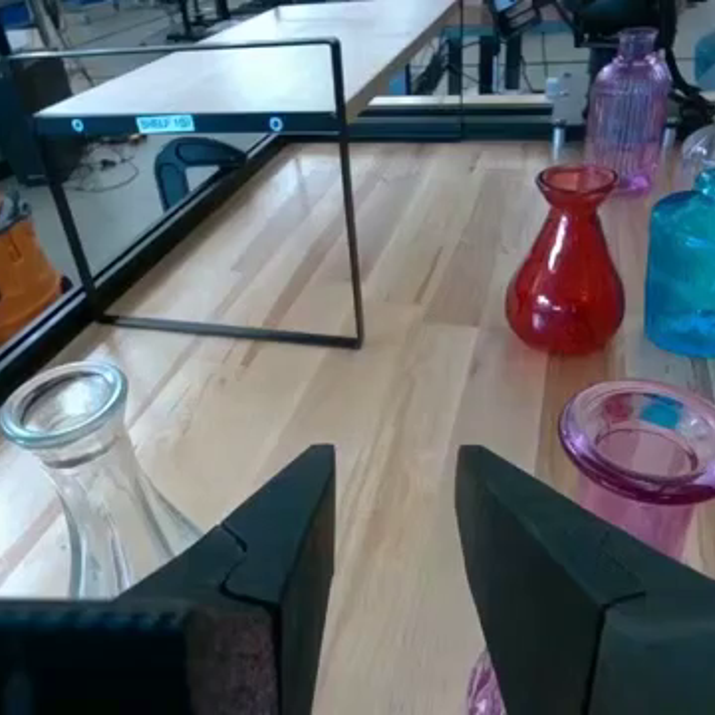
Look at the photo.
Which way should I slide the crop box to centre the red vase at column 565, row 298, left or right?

right

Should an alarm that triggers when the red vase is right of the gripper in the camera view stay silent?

no

